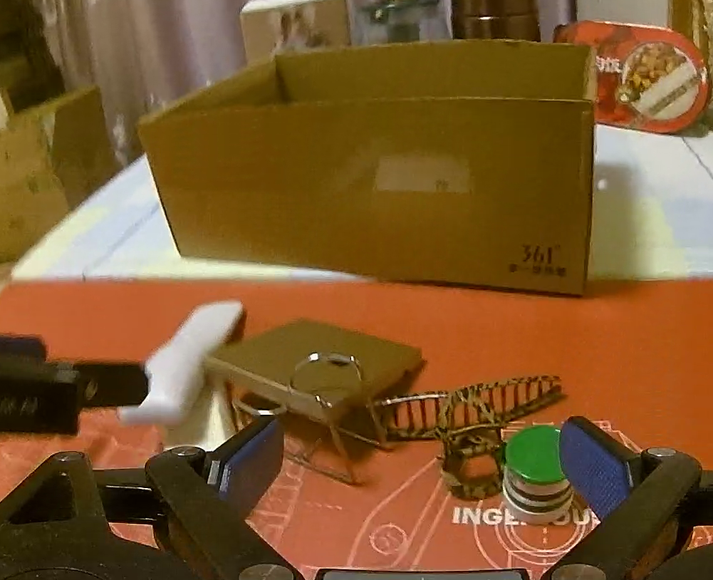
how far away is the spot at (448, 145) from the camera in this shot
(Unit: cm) 29.6
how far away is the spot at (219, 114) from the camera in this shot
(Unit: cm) 34.5
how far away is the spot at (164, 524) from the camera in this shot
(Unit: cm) 8.4
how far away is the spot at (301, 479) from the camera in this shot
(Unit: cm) 24.4
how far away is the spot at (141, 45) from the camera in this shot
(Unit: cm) 157.9
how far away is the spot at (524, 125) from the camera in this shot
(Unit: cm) 27.1
